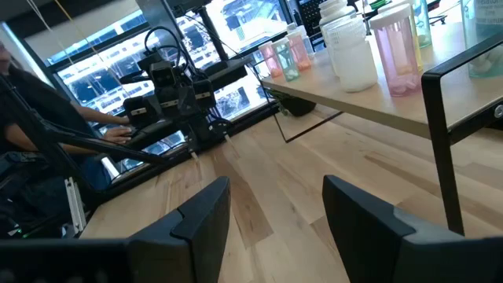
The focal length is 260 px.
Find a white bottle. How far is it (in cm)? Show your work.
Position in the image: (350, 46)
Endpoints: (343, 22), (361, 90)
Size in the image = sqrt((361 - 343)^2 + (90 - 22)^2) = 70 px
True size: about 6.3 cm
Distance = focal length * true size / size in the image = 260 * 6.3 / 70 = 23.4 cm
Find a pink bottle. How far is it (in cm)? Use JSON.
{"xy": [390, 23], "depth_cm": 17.3}
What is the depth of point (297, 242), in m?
0.310
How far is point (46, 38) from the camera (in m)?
2.782
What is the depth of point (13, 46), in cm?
262.6
